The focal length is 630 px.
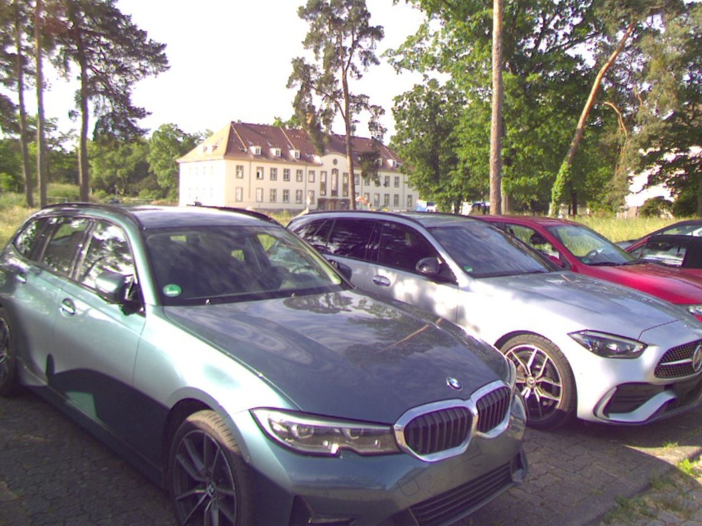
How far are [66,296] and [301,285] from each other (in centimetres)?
145

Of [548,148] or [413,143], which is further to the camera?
[413,143]

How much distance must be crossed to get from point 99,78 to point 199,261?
1795 inches

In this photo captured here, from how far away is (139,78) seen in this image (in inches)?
1860

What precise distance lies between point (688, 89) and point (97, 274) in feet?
194

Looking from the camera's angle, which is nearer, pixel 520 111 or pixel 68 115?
pixel 68 115

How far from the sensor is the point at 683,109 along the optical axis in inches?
2147

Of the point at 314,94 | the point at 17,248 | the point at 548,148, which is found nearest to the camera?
the point at 17,248

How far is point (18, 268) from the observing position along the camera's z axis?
467cm

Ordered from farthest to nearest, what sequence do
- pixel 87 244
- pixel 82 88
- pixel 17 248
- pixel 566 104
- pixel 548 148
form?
1. pixel 566 104
2. pixel 548 148
3. pixel 82 88
4. pixel 17 248
5. pixel 87 244

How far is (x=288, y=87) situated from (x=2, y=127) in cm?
2366

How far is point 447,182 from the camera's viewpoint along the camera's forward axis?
75.2 m

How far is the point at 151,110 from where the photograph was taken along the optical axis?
159 ft

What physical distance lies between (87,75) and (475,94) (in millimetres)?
28980

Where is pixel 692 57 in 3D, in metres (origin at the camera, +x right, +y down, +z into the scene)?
(28.61, -16.61, 52.25)

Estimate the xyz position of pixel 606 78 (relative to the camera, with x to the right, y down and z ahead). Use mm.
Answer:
(19261, -13413, 47075)

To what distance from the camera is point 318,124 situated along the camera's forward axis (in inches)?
2332

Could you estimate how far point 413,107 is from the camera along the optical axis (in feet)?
245

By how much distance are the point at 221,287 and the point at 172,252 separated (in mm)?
1124

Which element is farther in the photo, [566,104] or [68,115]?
[566,104]

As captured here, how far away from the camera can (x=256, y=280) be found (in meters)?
4.84

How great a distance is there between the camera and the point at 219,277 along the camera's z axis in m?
4.83

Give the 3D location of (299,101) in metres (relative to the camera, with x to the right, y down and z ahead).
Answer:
(-4.73, -14.16, 56.68)
